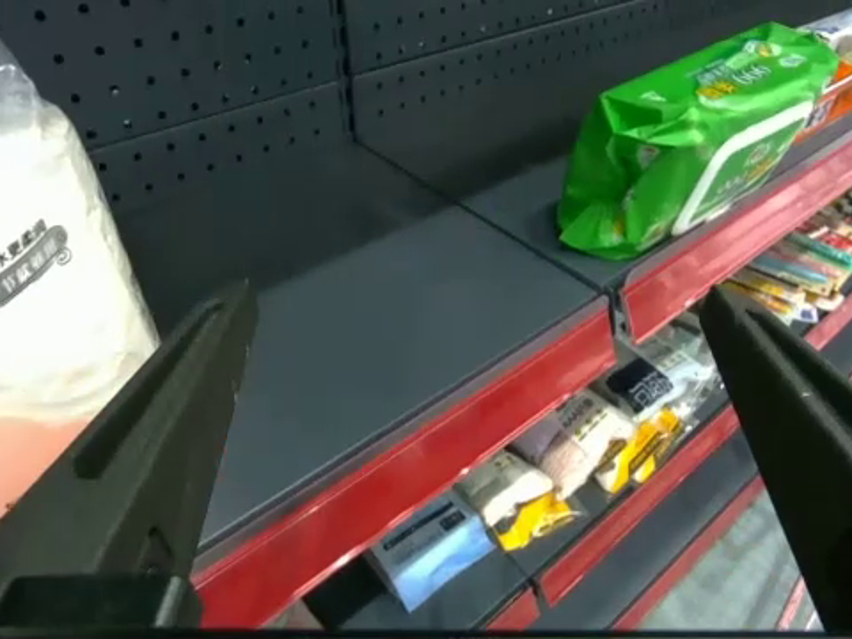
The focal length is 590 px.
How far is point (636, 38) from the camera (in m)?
0.74
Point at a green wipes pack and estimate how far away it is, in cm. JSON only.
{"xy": [686, 135], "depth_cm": 32.3}
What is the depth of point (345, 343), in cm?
34.5
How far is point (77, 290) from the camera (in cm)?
22.1
